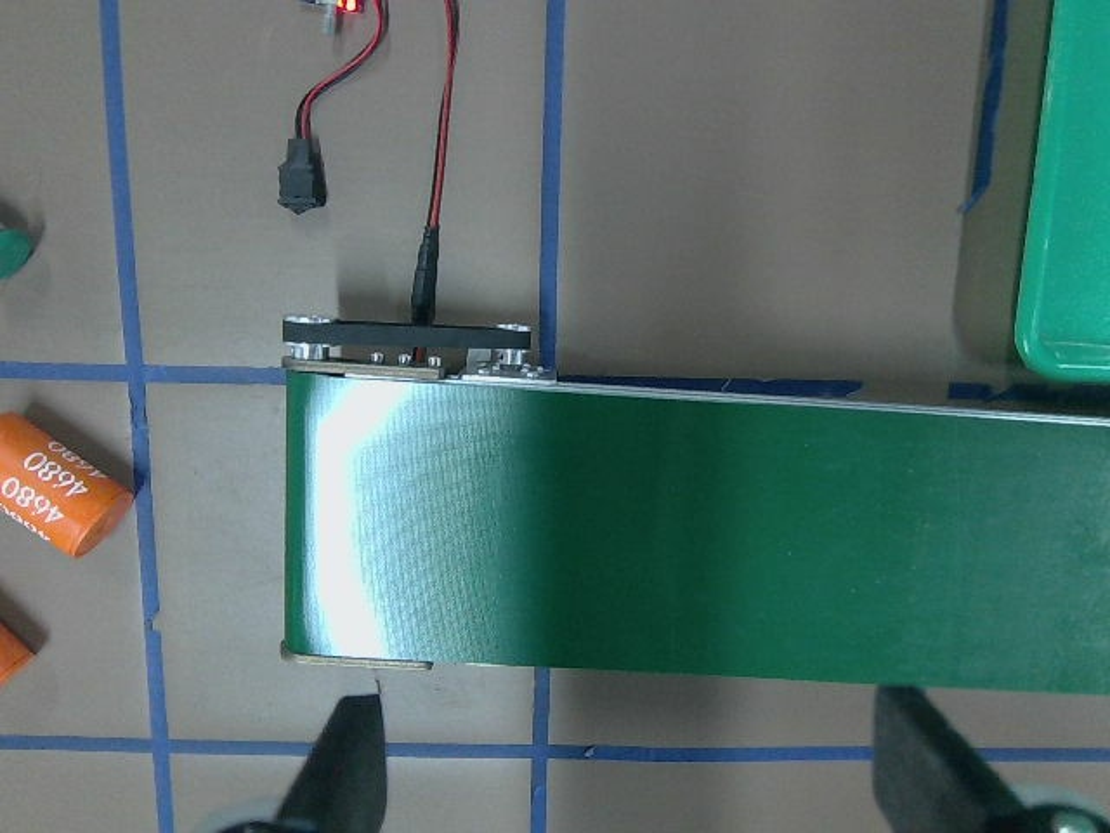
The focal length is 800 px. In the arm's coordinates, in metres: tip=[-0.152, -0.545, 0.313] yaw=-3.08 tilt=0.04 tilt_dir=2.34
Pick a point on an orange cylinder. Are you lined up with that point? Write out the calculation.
Orange cylinder: at (56, 493)
Spot straight below the gripper: (574, 463)
Offset right in the picture ≈ -0.282 m
Offset up in the picture ≈ -0.016 m
Picture right, in the arm's axes = (cos(yaw), sin(yaw)) = (cos(-3.08), sin(-3.08)) = (-0.998, -0.062)
Picture up, in the arm's axes = (-sin(yaw), cos(yaw)) = (0.062, -0.998)
Move = offset right × picture right + offset up × picture up = -0.282 × (-0.998, -0.062) + (-0.016) × (0.062, -0.998) = (0.280, 0.033) m
New position = tip + move = (-0.152, -0.545) + (0.280, 0.033) = (0.128, -0.512) m
Distance to move = √(0.280² + 0.033²) = 0.282 m
Lined up (within 0.02 m)? 0.282 ≥ 0.02, so no
